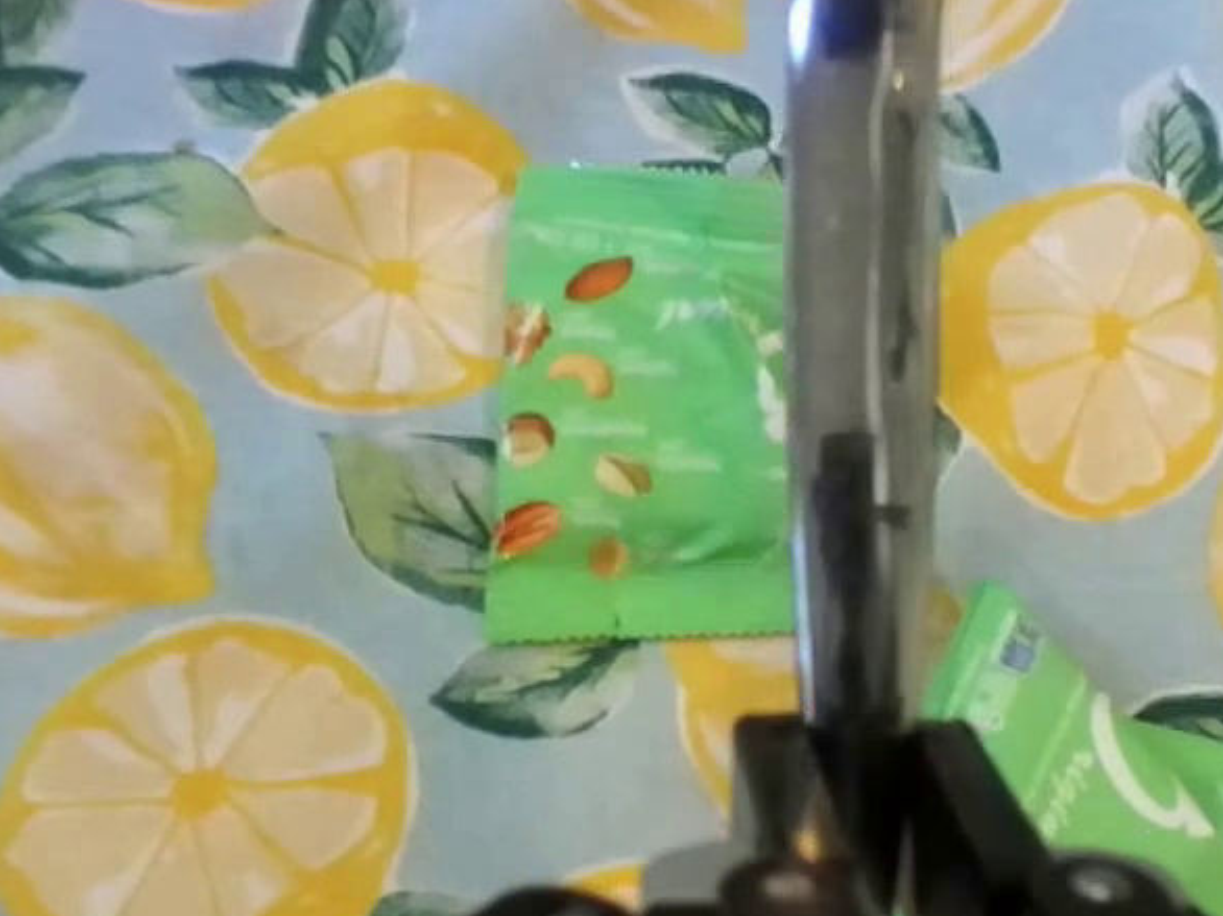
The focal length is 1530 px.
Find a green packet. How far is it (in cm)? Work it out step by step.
Position in the image: (641, 378)
Endpoints: (627, 169), (639, 636)
Apparent span = √((639 - 627)² + (636 - 169)²) = 467 px
Real span ≈ 9.9 cm
Depth = focal length · real span / apparent span = 1530 · 9.9 / 467 = 32.4 cm
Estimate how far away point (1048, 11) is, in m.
0.36
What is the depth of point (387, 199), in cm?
33.0
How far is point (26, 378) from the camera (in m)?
0.31
